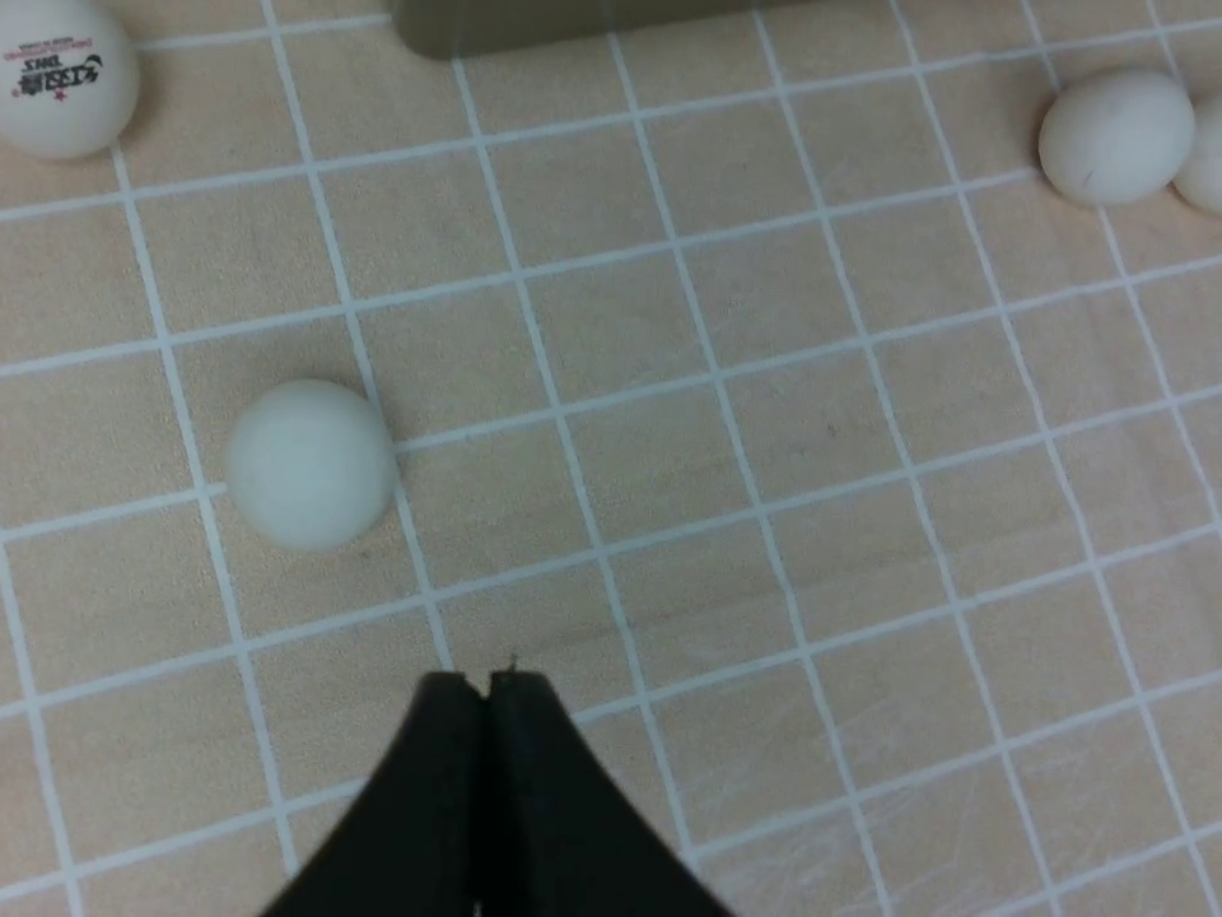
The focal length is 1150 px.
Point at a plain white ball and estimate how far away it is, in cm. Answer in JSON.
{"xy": [1118, 125], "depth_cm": 33.0}
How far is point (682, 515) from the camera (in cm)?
31.0
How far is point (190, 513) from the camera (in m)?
0.281
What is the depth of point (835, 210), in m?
0.342
